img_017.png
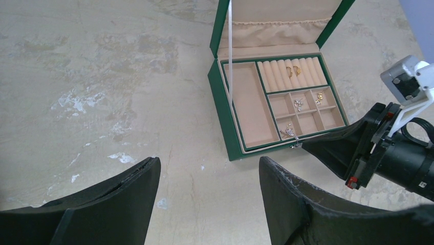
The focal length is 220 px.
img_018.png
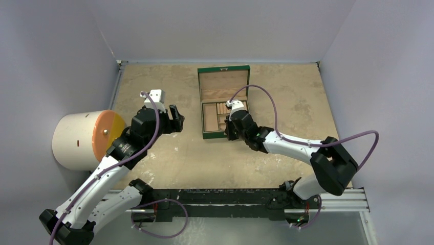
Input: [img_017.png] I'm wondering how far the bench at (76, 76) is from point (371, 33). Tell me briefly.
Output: Between point (371, 33) and the bench at (76, 76), the distance is 71.6 centimeters.
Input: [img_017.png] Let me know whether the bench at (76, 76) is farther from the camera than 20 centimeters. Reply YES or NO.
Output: YES
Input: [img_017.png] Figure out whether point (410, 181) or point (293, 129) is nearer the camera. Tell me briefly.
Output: Between point (293, 129) and point (410, 181), the one closer to the camera is point (410, 181).
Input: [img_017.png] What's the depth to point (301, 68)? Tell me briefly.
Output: Along the camera's viewing axis, point (301, 68) is 42.1 centimeters out.
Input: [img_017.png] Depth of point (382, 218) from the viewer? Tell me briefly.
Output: The camera sees point (382, 218) at a depth of 4.1 centimeters.
